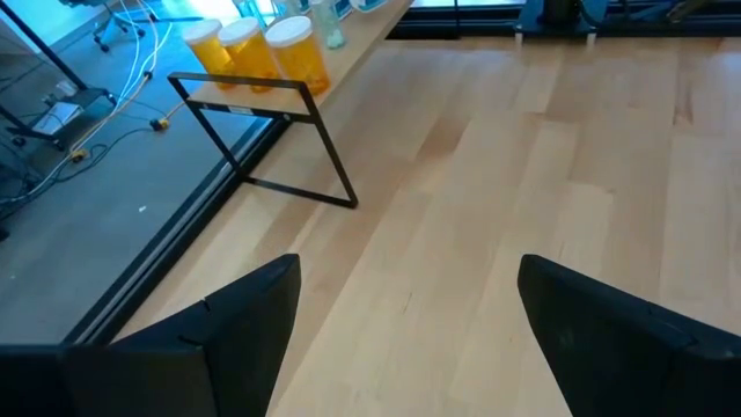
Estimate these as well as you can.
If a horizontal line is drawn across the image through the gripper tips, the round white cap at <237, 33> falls above it.
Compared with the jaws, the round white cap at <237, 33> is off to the left.
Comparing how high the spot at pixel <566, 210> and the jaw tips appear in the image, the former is higher.
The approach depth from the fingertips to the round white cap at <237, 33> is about 31.7 cm.
